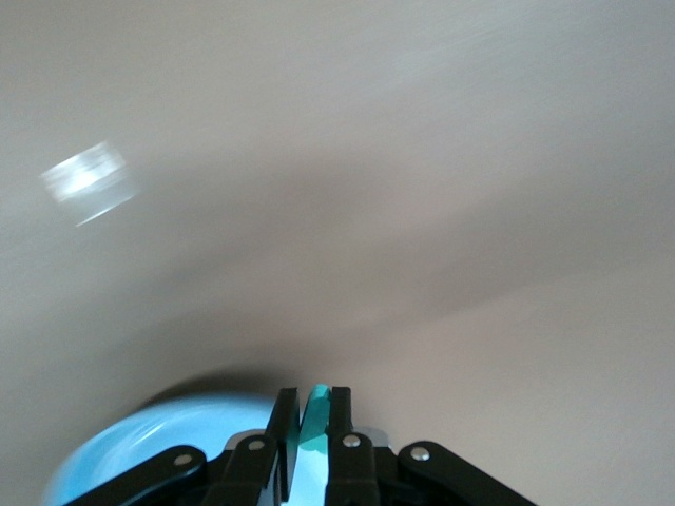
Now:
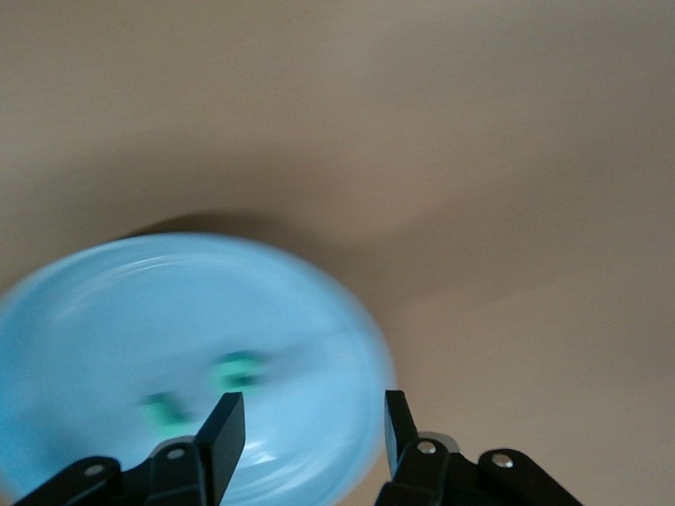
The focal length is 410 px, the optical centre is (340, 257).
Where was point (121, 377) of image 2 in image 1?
hidden
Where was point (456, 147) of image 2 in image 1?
[421, 316]
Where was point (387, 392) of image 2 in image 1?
on the gripper
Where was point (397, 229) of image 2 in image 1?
[375, 379]
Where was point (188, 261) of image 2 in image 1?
[207, 408]
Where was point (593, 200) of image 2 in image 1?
[552, 351]
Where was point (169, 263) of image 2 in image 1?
[193, 409]
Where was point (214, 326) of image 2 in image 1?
hidden
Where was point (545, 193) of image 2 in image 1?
[506, 347]
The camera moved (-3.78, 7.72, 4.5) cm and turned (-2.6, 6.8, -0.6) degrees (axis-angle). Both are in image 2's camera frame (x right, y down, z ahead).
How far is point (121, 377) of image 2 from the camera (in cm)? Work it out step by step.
Match in image 1: hidden, so can't triangulate
Depth by eye ≈ 21.3 cm
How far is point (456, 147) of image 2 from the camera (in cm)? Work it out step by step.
Match in image 1: (421, 316)
Lens distortion: small
Corrected for the turn = (421, 316) rotated by (2.6, -6.8, 0.6) degrees = (371, 297)
Disparity in y = 297 - 147 = 150 px
Pixels from centre = 297 - 257 = 40 px
Depth = (focal length * move down - pixels from centre * move ahead) / disparity = (410 * 7.72 - 40 * 4.5) / 150 = (3165.2 - 180) / 150 = 2985.2 / 150 = 19.9 cm
